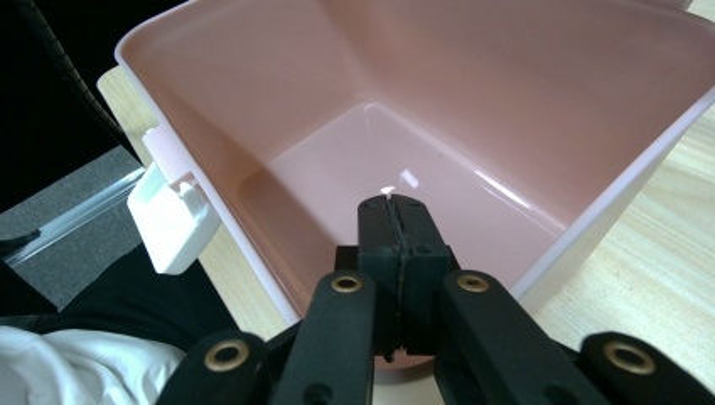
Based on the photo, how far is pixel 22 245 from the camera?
1.203m

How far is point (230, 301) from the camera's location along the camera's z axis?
0.229 metres

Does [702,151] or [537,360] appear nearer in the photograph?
[537,360]

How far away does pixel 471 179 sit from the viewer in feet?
0.816

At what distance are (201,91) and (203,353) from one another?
200 millimetres

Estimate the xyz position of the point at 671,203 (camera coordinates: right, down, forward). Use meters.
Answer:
(0.189, 0.001, 0.218)

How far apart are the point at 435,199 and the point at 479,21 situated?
10.9cm

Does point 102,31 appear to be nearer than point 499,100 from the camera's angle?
No

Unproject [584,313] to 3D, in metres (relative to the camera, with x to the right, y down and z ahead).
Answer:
(0.119, 0.058, 0.190)

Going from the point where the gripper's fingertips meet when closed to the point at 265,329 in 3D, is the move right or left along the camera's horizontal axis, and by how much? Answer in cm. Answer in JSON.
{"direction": "left", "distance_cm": 6.2}

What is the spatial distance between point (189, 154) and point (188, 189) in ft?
0.043

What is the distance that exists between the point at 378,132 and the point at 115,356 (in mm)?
250

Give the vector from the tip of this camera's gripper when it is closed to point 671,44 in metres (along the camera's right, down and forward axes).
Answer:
(0.098, -0.060, 0.011)

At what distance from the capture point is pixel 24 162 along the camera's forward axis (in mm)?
1009

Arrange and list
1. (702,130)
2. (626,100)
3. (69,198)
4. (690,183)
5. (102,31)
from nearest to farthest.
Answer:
(626,100) → (690,183) → (702,130) → (102,31) → (69,198)

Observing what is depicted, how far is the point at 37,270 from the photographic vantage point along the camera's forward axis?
3.734 ft

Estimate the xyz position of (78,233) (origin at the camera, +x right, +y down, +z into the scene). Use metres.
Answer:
(-0.924, 0.105, 1.207)

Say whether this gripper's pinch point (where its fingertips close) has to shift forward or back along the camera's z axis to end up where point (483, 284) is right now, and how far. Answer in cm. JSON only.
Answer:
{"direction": "back", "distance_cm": 4.4}

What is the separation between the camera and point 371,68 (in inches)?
10.98

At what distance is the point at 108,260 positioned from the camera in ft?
3.681

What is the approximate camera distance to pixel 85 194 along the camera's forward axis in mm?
1308

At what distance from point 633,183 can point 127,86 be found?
471 millimetres

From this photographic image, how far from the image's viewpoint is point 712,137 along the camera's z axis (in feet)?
0.789

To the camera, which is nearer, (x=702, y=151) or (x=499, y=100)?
(x=499, y=100)

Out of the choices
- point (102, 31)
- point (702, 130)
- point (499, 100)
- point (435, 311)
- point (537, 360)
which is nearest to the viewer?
point (537, 360)

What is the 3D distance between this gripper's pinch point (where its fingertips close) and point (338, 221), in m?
0.137

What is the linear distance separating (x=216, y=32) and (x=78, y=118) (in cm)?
105.7
